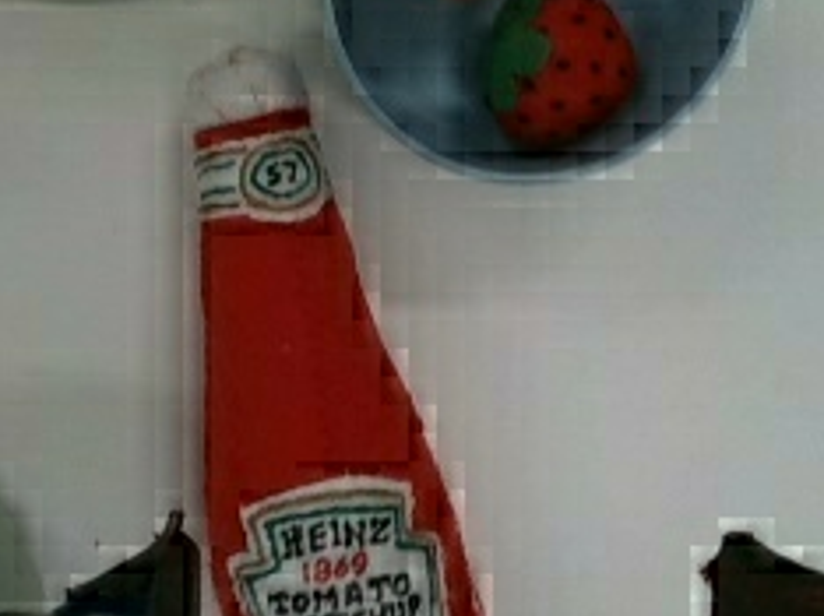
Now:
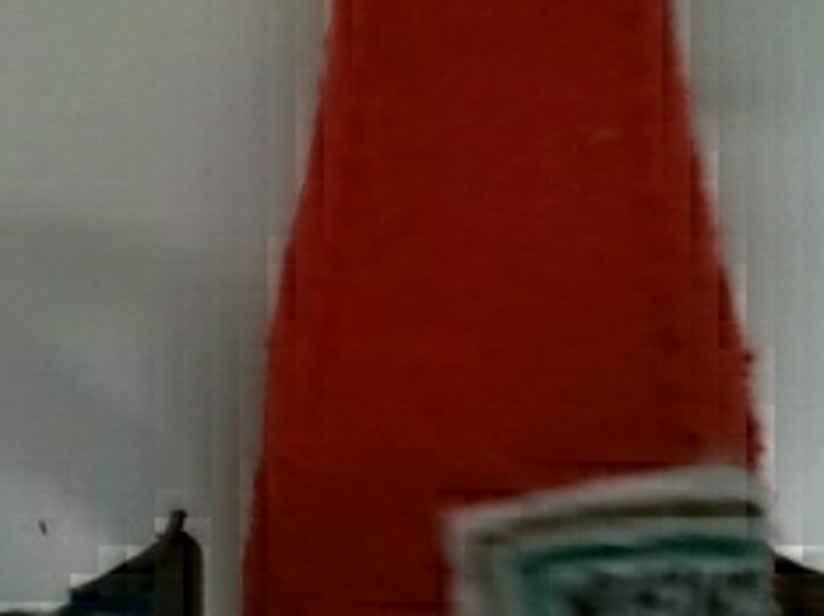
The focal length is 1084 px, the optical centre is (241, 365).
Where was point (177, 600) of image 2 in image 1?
on the gripper
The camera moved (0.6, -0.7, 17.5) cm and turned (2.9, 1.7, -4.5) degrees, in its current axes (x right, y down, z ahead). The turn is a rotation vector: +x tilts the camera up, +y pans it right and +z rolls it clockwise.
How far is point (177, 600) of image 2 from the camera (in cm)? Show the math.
In image 1: it moves with the camera, so can't triangulate
Estimated depth: about 13.1 cm
